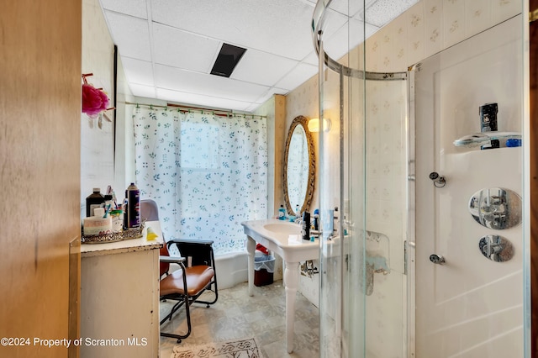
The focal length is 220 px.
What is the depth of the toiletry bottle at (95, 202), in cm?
111.2
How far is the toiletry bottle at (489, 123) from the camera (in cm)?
89.1
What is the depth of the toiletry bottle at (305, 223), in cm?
175.6
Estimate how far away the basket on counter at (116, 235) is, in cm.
102.9
